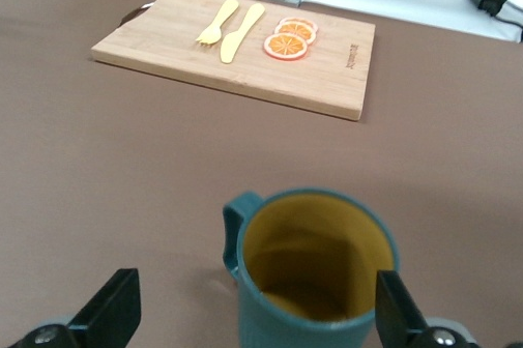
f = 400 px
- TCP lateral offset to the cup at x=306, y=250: Right by 1.0 inches
